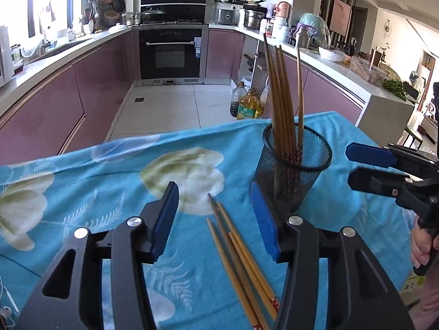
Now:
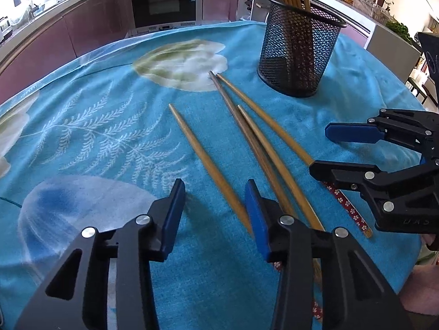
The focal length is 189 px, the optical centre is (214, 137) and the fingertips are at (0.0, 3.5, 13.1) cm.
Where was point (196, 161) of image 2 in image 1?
[195, 276]
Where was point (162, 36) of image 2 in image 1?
[167, 142]
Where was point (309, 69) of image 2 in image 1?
[293, 194]
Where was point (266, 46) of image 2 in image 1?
[261, 164]
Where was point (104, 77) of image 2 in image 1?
[116, 183]
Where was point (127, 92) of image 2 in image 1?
[138, 208]
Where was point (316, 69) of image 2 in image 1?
[300, 192]
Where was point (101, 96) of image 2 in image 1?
[115, 205]
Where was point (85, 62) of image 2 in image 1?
[97, 157]
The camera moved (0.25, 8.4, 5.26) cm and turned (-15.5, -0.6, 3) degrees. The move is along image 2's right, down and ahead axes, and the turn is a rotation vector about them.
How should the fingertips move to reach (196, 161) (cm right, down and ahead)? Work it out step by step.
Same point in image 1: (195, 276)
Lens distortion: too large to triangulate
Depth by eye ≈ 14.4 cm
Right of the camera = (x - centre x) · depth / focal length = (196 - 214) · 14.4 / 189 = -1.4 cm
Down from the camera = (y - centre y) · depth / focal length = (161 - 137) · 14.4 / 189 = 1.8 cm
From the fingertips = (right, down, depth) - fingertips = (-1.4, 1.8, 14.4) - (0.0, 3.5, 13.1) = (-1.4, -1.7, 1.3) cm
If I closed now, would that point be between the fingertips? no
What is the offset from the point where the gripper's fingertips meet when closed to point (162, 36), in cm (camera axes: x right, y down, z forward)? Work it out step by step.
Same point in image 1: (167, 142)
Lens distortion: too large to triangulate
Depth by eye ≈ 25.6 cm
Right of the camera ≈ -8.1 cm
Down from the camera ≈ -15.7 cm
From the fingertips = (right, down, depth) - fingertips = (-8.1, -15.7, 25.6) - (0.0, 3.5, 13.1) = (-8.1, -19.2, 12.5) cm
If I closed now, would that point be between the fingertips? no
